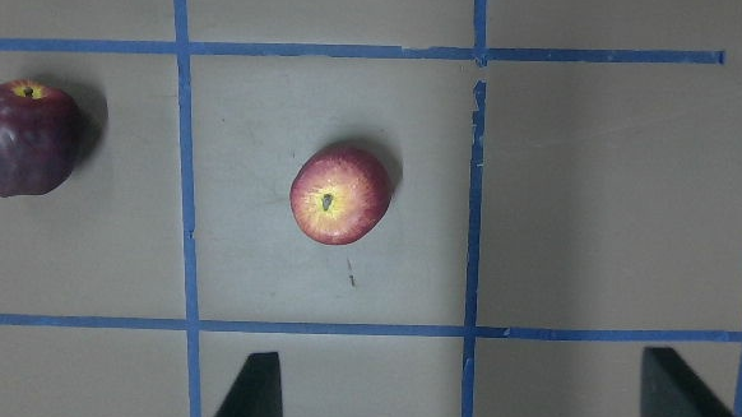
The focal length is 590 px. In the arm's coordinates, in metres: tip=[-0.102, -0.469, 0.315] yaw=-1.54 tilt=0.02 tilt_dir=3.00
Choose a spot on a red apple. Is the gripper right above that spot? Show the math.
Red apple: pixel (341, 189)
Going straight down, the gripper lands at: (430, 165)
Gap right in the picture ≈ -0.067 m
Gap up in the picture ≈ -0.006 m
Picture right, in the arm's axes = (cos(yaw), sin(yaw)) = (cos(-1.54), sin(-1.54)) = (0.031, -1.000)
Picture up, in the arm's axes = (-sin(yaw), cos(yaw)) = (1.000, 0.031)
Move = gap right * picture right + gap up * picture up = -0.067 * (0.031, -1.000) + (-0.006) * (1.000, 0.031) = (-0.008, 0.067) m
Target = tip + move = (-0.102, -0.469) + (-0.008, 0.067) = (-0.110, -0.402) m
Distance to move = sqrt((-0.008)^2 + 0.067^2) = 0.067 m
Lined up (within 0.02 m)? 0.067 >= 0.02, so no
